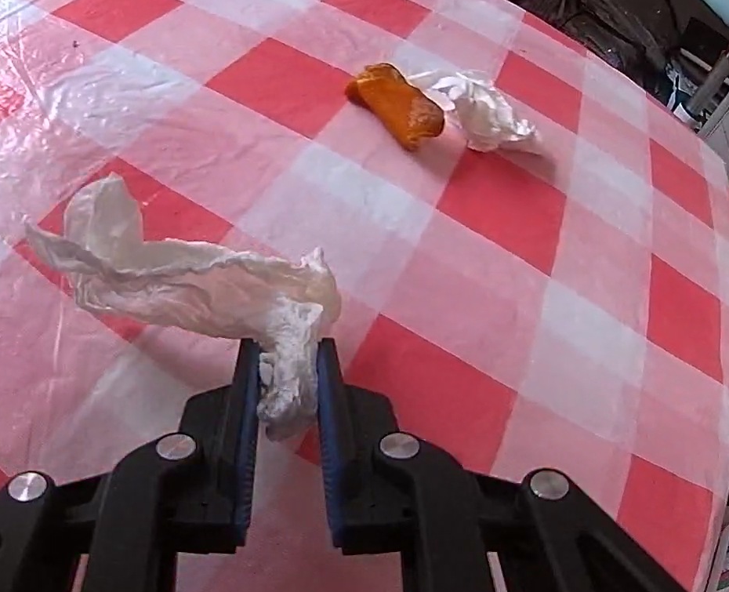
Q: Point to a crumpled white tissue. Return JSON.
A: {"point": [194, 279]}
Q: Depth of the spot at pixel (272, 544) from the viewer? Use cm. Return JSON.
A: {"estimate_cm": 11.7}
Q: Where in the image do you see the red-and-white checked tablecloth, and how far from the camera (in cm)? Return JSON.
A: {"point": [146, 63], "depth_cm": 18.7}
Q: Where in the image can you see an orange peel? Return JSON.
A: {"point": [395, 107]}
